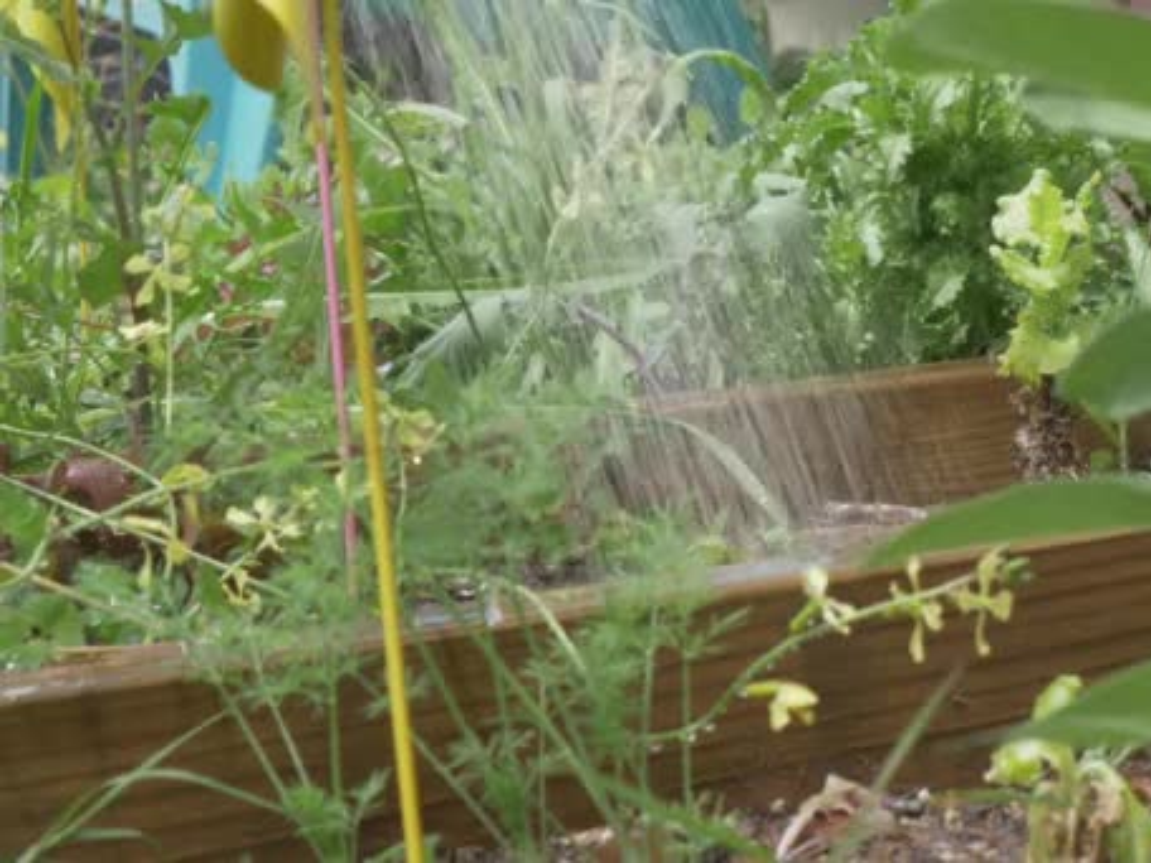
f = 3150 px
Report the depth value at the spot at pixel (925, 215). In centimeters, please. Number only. 171.0
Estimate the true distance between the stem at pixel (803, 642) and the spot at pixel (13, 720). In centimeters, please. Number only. 31.0
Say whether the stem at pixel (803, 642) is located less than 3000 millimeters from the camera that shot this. Yes.
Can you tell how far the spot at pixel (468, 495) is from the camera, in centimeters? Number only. 121.1
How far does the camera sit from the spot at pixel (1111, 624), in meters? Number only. 1.310
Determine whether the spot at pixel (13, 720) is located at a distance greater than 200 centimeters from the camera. No.
